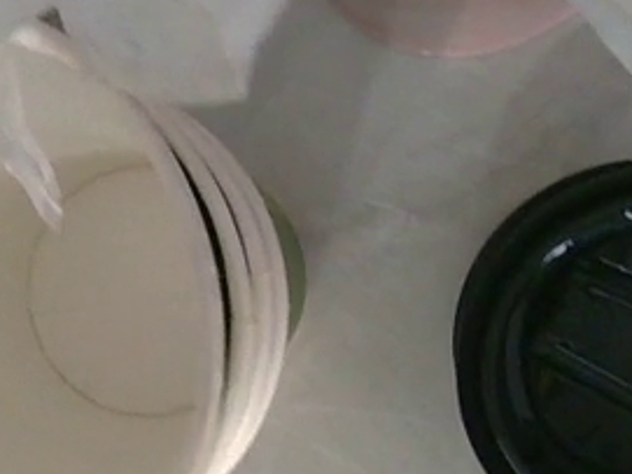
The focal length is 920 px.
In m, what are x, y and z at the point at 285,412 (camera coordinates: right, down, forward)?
(-0.009, 0.052, 0.272)

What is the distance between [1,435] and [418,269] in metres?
0.130

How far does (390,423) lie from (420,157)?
7.7 centimetres

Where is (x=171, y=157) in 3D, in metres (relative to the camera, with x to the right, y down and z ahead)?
(-0.020, -0.011, 0.125)

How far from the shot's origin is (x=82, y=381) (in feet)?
0.762

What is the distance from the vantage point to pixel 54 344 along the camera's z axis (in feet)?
0.767

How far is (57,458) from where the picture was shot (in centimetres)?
17.7

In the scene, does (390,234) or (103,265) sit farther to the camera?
(390,234)

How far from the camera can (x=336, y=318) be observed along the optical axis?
26.9 cm

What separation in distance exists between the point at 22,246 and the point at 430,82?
121 millimetres

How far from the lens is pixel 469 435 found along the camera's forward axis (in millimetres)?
216

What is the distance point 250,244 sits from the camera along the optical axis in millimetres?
142

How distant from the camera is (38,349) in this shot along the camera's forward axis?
22.9cm

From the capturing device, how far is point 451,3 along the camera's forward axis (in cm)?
20.9

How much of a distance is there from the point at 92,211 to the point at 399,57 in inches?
3.83

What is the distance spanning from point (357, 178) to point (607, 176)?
0.078 m

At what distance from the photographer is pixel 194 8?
0.281 ft

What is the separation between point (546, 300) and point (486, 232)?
4.3 centimetres

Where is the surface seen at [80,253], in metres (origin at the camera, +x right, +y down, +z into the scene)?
(-0.062, 0.004, 0.236)
